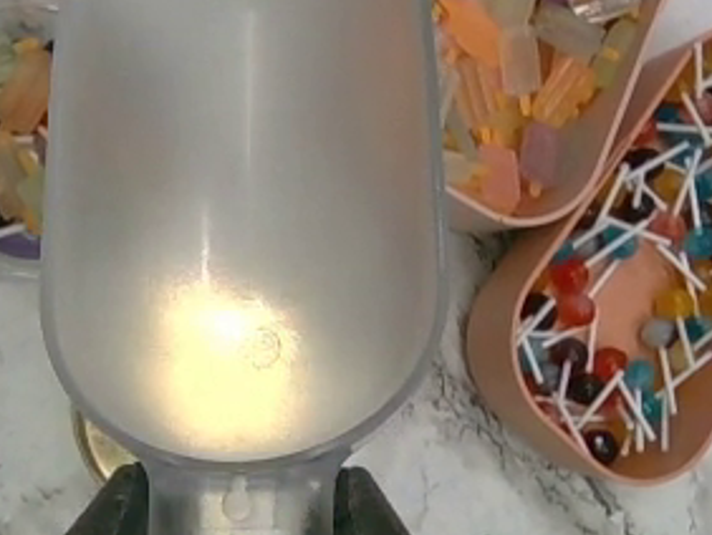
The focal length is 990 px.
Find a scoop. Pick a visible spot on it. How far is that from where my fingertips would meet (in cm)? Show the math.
Where the fingertips would meet: at (259, 487), depth ≈ 14.9 cm
Scoop: at (243, 263), depth ≈ 13.8 cm
Forward = object depth − fingertip depth = 13.8 − 14.9 = -1.1 cm
Right of the fingertips ≈ -0.2 cm
Down from the fingertips ≈ -3.3 cm
Total distance = √(forward² + right² + down²) = √((-1.1)² + (-0.2)² + (-3.3)²) = 3.5 cm
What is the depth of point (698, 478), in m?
0.43
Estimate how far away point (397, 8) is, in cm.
15.0
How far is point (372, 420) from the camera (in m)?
0.13
